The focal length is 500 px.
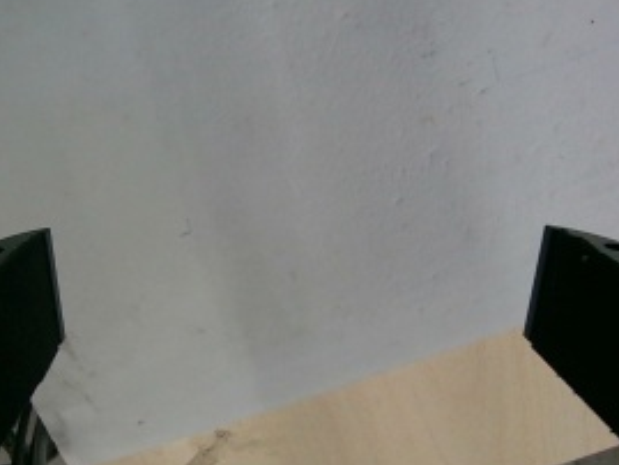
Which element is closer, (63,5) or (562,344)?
(562,344)

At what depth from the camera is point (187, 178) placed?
21.0cm

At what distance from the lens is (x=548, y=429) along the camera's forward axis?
12.56 inches

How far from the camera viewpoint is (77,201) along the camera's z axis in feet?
0.665

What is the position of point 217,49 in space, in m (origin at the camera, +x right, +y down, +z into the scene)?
(-0.038, -0.075, 0.198)

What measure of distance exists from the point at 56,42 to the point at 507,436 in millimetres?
317

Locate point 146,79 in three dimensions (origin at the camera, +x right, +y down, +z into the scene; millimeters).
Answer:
(-67, -63, 195)

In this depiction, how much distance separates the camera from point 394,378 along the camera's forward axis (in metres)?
0.284

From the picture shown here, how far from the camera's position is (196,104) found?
0.664 ft

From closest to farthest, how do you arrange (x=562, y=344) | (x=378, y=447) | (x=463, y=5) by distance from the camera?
(x=562, y=344)
(x=463, y=5)
(x=378, y=447)

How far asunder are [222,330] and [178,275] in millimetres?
35

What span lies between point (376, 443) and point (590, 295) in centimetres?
23.1

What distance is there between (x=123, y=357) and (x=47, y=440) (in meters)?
0.063

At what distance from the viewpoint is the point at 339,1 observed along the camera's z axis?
20.4 cm

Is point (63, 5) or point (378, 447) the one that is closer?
point (63, 5)

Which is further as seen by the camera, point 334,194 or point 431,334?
point 431,334

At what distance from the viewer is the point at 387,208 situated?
0.235m

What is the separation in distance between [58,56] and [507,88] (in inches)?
7.51

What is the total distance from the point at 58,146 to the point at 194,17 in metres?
0.077

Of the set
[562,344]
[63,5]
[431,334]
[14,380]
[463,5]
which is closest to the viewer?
[14,380]

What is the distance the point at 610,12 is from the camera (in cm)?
23.1

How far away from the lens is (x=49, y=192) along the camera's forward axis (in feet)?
0.653

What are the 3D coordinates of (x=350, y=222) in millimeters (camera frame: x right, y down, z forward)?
(18, -5, 233)
